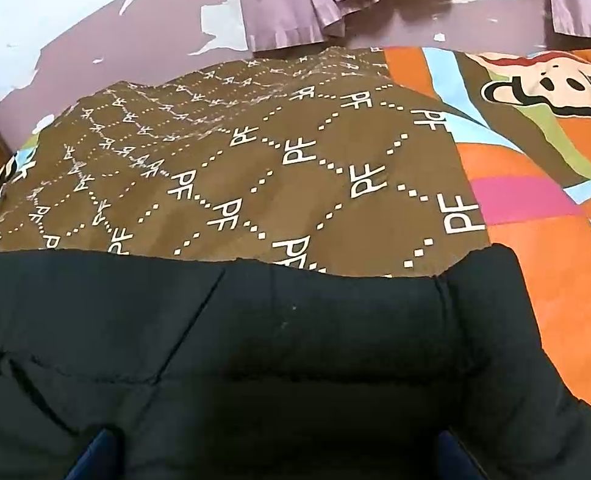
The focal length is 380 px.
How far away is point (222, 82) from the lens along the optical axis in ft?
2.259

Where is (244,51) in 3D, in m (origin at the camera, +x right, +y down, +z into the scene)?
(-0.114, -0.471, 0.831)

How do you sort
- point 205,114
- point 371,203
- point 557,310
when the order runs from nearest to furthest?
point 557,310 → point 371,203 → point 205,114

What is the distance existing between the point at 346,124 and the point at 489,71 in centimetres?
46.9

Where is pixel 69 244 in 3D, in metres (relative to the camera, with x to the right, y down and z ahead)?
(-0.203, -0.005, 0.295)

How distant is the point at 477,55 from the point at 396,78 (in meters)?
0.241

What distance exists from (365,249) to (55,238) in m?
0.286

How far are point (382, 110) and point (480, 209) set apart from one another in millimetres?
120

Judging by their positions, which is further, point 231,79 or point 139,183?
point 231,79

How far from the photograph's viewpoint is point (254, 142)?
0.299 m

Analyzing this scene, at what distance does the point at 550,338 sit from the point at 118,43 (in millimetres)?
1063

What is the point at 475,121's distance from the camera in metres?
0.242

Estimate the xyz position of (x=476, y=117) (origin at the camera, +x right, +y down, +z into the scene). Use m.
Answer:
(0.232, -0.170, 0.429)

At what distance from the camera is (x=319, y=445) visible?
0.102m

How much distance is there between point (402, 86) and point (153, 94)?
0.580m

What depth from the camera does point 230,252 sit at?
22.5 cm

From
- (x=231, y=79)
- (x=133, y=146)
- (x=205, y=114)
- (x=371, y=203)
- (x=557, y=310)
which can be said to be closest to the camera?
(x=557, y=310)

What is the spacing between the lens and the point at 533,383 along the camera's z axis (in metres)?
0.099

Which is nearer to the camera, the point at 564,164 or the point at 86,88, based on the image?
the point at 564,164

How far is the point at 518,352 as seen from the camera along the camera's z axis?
0.353 feet

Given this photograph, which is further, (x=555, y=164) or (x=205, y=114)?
(x=205, y=114)

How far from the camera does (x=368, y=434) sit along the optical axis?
10.4cm

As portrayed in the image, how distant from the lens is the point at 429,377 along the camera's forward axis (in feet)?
0.378
